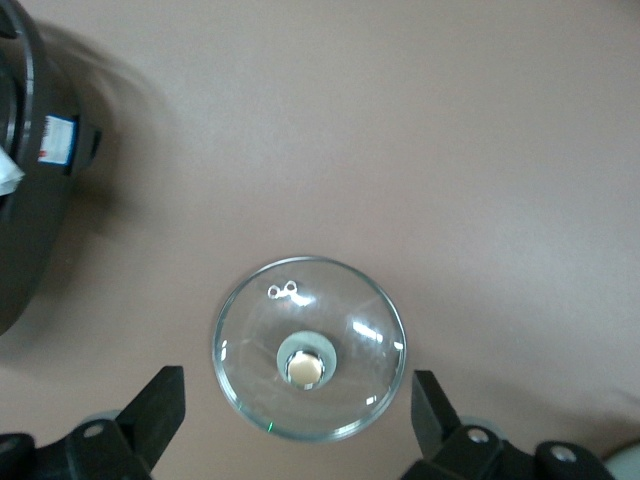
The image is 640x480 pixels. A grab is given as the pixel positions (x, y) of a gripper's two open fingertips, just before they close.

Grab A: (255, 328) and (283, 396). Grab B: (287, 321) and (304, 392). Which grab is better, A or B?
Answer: B

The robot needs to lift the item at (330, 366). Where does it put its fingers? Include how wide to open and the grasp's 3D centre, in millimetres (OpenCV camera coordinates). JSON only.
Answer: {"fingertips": [[273, 342], [340, 375]], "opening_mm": 89, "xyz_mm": [-19, 136, 461]}

